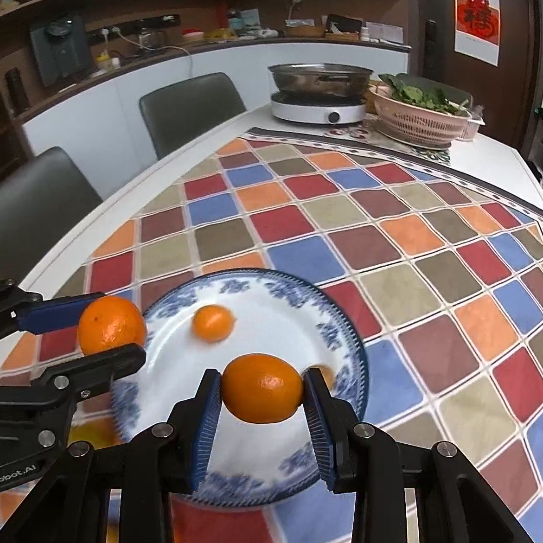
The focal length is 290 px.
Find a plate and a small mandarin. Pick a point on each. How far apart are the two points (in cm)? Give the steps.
Plate: pixel (284, 316), depth ≈ 25.8 cm
Small mandarin: pixel (212, 322), depth ≈ 23.7 cm
Difference across the image ≈ 6.2 cm
Depth difference = 25.8 − 23.7 = 2.1 cm
Total distance = √(difference across the image² + depth difference²) = √(6.2² + 2.1²) = 6.5 cm
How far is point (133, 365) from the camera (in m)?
0.127
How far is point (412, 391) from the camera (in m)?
0.206
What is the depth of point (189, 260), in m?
0.326
